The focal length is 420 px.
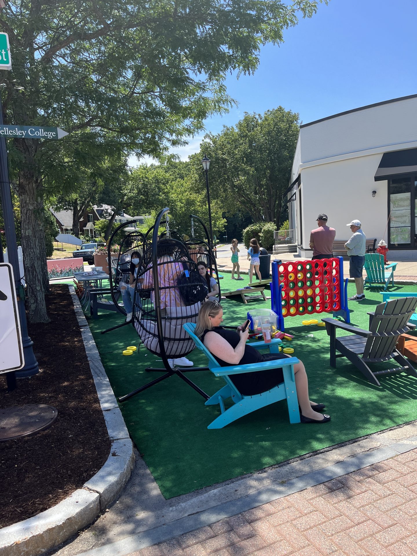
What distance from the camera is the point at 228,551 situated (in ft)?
7.91

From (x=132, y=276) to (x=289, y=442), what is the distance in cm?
550

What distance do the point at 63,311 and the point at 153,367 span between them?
5.05 metres

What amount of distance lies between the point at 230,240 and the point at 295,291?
6438 centimetres

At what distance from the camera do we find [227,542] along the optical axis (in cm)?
249

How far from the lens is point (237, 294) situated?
944 cm

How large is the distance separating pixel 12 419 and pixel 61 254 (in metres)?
33.8

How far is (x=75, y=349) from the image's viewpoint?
6664mm

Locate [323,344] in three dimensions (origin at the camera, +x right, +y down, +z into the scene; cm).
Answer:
(179, 103, 649)

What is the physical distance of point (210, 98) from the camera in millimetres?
10180

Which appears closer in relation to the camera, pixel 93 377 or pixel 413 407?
pixel 413 407

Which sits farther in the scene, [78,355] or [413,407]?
[78,355]

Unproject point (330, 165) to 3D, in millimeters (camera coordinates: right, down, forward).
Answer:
(5978, -5497, 20438)

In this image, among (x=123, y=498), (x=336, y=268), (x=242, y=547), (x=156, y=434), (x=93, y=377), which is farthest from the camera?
(x=336, y=268)

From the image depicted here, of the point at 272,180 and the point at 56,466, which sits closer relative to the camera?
the point at 56,466

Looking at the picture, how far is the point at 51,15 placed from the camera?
7781 mm

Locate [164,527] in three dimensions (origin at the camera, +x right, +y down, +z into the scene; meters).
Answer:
(-0.28, 1.60, 2.68)

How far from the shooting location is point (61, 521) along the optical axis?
261 centimetres

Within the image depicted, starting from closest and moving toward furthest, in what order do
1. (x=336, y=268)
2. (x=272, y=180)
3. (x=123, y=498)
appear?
(x=123, y=498) → (x=336, y=268) → (x=272, y=180)

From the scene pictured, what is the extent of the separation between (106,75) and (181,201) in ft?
83.3

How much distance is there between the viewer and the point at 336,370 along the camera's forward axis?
534 cm

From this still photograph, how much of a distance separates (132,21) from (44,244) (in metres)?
5.60

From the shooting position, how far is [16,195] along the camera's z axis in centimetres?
1614
